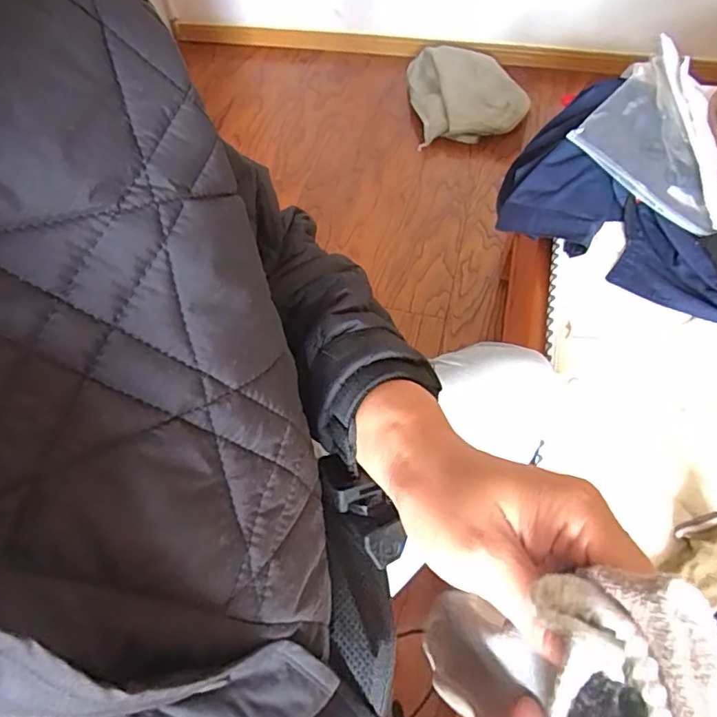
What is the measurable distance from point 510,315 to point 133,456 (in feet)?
3.802

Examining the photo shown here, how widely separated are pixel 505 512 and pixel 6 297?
180 millimetres

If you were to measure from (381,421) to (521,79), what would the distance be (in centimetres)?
192.9

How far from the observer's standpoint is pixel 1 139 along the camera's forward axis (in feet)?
0.457

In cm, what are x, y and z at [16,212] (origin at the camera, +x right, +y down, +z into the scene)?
(-9.6, -4.1, 14.7)

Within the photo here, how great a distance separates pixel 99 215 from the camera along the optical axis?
15.9 centimetres

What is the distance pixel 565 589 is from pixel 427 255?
4.265 ft

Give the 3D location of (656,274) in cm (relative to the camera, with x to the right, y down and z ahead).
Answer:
(41.1, -11.7, 72.9)

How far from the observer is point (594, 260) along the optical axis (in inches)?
29.91

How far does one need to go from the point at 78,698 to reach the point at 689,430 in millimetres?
668

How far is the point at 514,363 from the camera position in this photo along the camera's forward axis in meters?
0.630

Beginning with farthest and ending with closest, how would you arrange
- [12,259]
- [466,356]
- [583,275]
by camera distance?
[583,275]
[466,356]
[12,259]

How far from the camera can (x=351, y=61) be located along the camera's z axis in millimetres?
1958

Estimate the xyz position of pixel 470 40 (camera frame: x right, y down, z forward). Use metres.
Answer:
(0.394, -1.113, 1.777)

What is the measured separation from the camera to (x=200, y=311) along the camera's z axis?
0.183m

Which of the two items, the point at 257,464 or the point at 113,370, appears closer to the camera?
the point at 113,370

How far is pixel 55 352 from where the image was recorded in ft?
0.517

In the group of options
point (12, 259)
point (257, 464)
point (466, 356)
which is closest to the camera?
point (12, 259)

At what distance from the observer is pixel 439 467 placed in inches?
8.96

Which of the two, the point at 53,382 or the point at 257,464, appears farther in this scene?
the point at 257,464

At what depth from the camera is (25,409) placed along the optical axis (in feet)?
0.495

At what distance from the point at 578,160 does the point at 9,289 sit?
81.2 cm

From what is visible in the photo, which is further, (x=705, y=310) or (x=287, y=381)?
(x=705, y=310)
